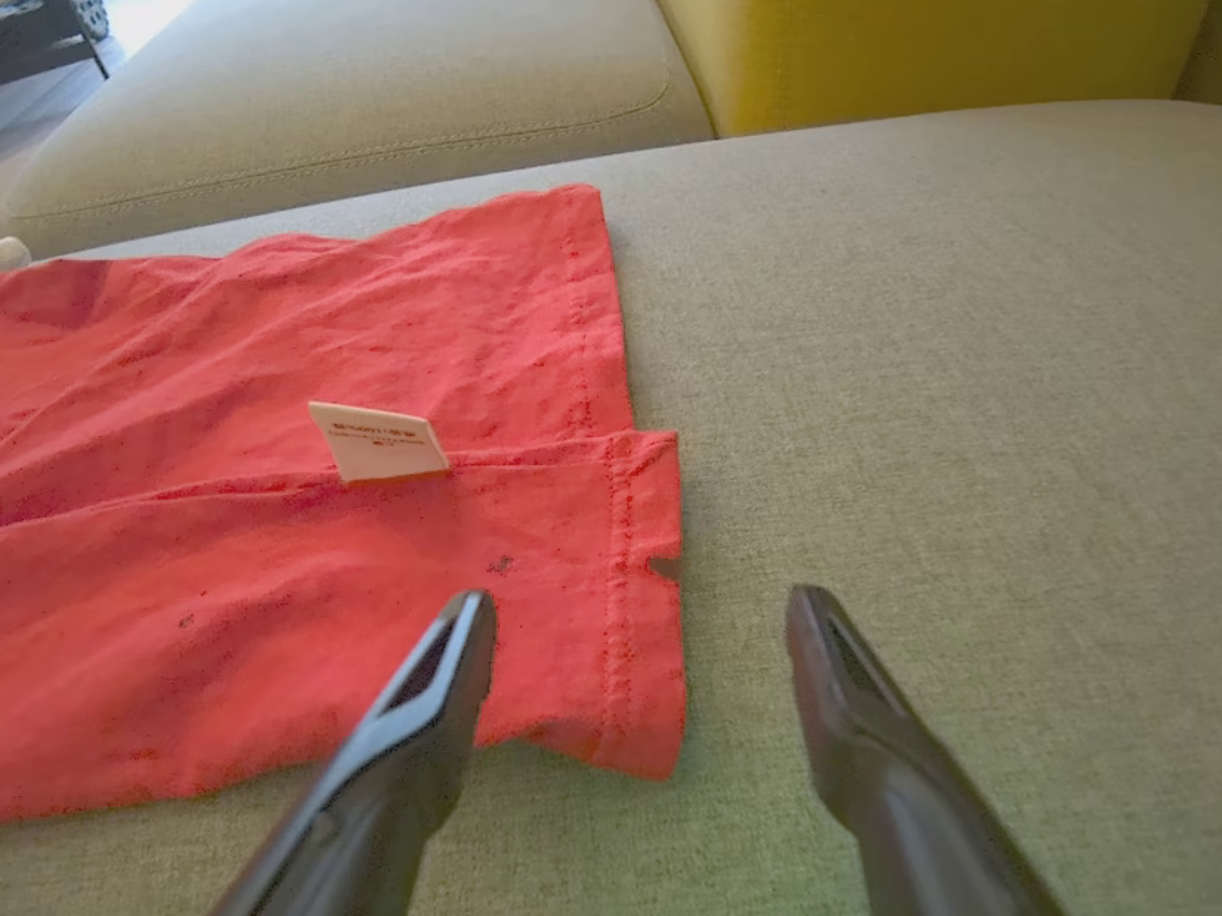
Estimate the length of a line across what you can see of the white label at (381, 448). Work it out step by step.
Physical span: about 3.0 cm
Opposite edges: (326, 441), (446, 458)
Span in the image = sqrt((446 - 326)^2 + (458 - 441)^2) = 121 px
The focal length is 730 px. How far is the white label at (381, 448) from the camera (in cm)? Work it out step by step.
Distance from the camera = focal length * physical span / span in the image = 730 * 3.0 / 121 = 18.1 cm
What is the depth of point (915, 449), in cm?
19.8
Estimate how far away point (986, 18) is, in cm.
44.2
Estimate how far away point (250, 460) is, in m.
0.205
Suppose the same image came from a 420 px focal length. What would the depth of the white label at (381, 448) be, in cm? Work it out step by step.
Distance from the camera = focal length * physical span / span in the image = 420 * 3.0 / 121 = 10.4 cm
